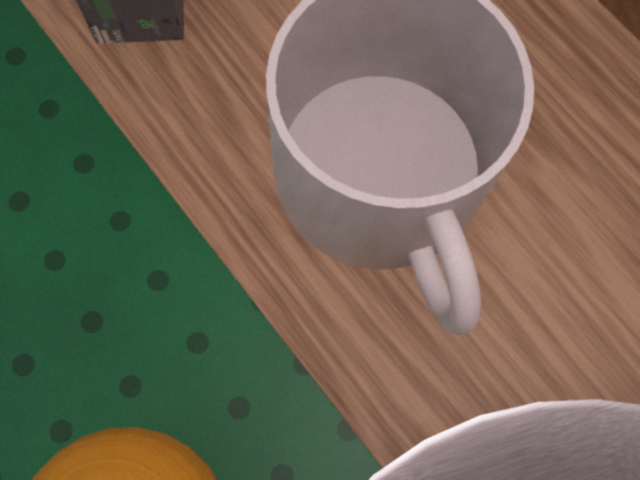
| camera-nearest of the point at 491,461 and the mug at 397,133 | point at 491,461 |
| depth reading for the point at 69,221 (m) | 0.320 |
| 3D dist the point at 69,221 to the mug at 397,133 (m) | 0.139 |
| depth reading for the point at 415,464 (m) | 0.274 |
| closer to viewer the point at 368,237 vs the point at 25,134 | point at 368,237 |
